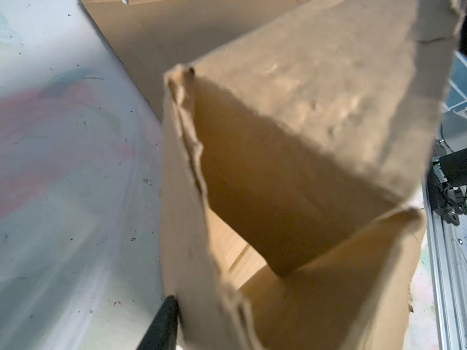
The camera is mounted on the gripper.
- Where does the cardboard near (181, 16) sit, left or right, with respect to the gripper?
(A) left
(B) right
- (A)
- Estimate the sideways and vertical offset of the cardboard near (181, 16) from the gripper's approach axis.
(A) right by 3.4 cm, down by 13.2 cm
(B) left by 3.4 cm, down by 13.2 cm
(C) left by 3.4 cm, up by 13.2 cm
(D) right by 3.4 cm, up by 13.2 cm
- (C)
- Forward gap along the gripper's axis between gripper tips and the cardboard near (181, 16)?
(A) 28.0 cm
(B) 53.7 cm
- (A)
